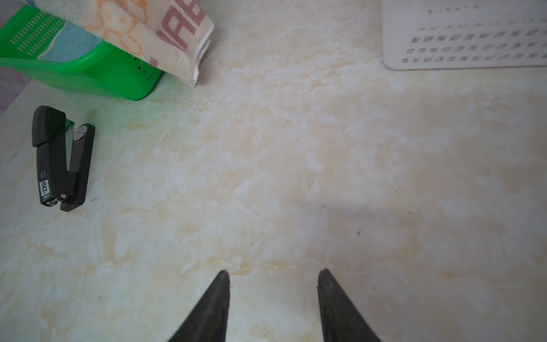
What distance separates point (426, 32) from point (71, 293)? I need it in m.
I get 0.464 metres.
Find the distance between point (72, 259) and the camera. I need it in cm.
24.6 centimetres.
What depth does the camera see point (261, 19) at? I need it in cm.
34.8 centimetres or so.
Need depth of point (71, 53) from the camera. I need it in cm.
The depth is 36.7 centimetres.
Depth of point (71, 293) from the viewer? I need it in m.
Depth: 0.227 metres.
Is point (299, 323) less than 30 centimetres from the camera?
Yes.
